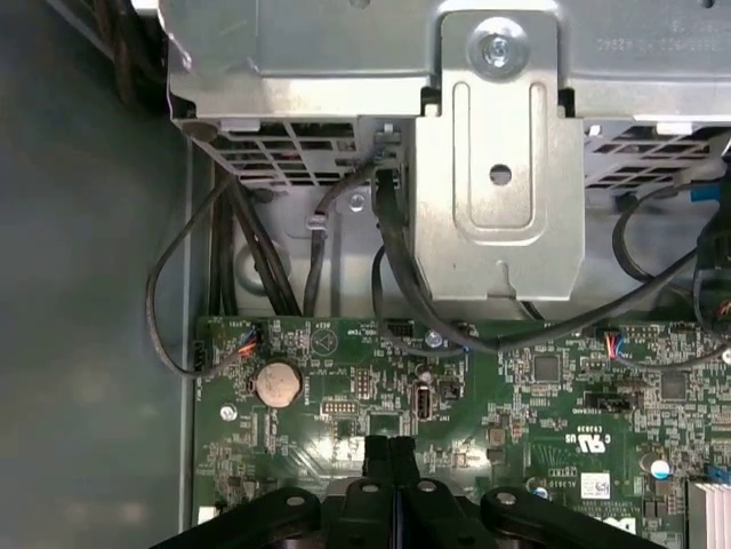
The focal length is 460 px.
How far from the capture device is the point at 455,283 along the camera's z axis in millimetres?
128

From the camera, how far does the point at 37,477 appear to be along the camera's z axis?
0.374ft

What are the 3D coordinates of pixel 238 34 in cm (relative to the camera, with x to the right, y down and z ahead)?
(-3.7, -7.2, 13.3)

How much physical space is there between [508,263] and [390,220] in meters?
0.038

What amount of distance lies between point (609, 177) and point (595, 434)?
0.377 ft

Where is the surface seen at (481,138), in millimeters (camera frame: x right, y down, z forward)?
(34, -40, 129)

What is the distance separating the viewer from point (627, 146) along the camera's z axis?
15.7 cm

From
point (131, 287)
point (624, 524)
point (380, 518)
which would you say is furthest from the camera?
point (624, 524)

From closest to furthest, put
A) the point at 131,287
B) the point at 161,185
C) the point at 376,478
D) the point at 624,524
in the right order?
1. the point at 376,478
2. the point at 131,287
3. the point at 161,185
4. the point at 624,524

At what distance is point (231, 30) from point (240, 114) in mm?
25

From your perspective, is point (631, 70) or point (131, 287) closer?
point (631, 70)

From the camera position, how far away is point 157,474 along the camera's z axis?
0.590 ft

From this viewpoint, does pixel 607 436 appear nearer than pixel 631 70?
No

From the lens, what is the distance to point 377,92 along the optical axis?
0.435ft

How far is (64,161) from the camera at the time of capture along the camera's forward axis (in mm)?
123

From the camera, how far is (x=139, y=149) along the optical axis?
164 mm

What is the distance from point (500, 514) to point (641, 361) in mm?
139

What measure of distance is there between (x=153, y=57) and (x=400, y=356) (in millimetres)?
149

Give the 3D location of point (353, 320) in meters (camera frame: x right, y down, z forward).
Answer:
(-0.004, 0.019, 0.210)

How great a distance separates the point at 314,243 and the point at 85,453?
0.130 m

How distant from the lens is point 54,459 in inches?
4.74

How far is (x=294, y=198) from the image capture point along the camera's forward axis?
9.02 inches

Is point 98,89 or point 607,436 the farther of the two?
point 607,436
